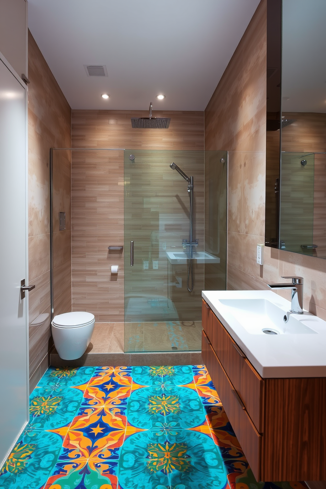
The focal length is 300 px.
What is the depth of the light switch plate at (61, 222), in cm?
332.4
